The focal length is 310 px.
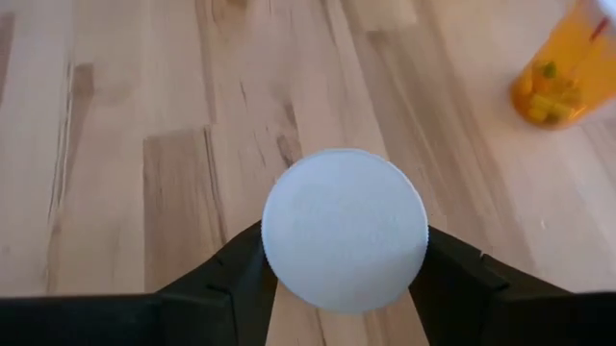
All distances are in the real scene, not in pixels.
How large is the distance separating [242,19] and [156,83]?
2.66 inches

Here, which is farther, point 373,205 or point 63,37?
point 63,37

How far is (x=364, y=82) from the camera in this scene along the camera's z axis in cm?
18.0

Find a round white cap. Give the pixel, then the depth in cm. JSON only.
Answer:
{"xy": [344, 229], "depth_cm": 7.9}

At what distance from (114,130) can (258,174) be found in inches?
3.57

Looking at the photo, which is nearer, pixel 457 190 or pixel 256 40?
pixel 457 190

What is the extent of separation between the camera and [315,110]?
0.176 m

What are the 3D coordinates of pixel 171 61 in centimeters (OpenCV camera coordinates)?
(-8.8, -7.1, 19.3)

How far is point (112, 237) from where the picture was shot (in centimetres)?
15.7

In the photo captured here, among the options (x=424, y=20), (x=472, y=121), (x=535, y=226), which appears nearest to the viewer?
(x=535, y=226)

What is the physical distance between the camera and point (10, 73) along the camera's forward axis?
0.645 ft

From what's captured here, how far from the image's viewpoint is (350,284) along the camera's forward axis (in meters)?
0.077

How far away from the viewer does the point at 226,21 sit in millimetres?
202

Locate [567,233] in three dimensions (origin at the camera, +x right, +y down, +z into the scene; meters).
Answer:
(0.120, 0.028, 0.146)

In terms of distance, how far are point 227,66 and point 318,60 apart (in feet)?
0.181

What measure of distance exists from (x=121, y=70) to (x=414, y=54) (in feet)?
0.589

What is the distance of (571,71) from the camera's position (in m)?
0.134

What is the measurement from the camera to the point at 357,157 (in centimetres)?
8.4
